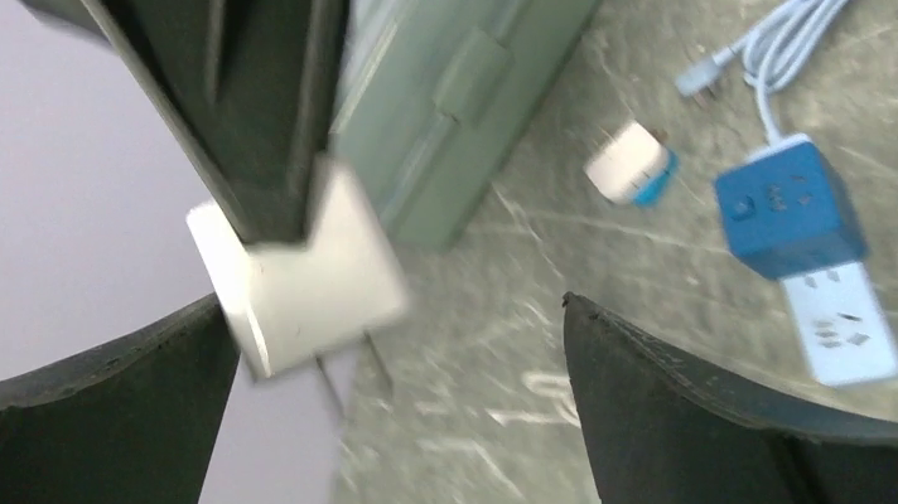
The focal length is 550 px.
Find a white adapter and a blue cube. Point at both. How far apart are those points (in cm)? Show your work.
White adapter: at (305, 294), depth ≈ 12.2 cm
Blue cube: at (792, 229), depth ≈ 31.2 cm
Gap in the image plane ≈ 24.0 cm
Depth gap = 31.2 − 12.2 = 19.0 cm
Straight-line distance = √(gap in the image plane² + depth gap²) = √(24.0² + 19.0²) = 30.6 cm
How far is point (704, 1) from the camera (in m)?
0.519
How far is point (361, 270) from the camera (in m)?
0.124
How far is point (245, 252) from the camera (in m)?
0.124
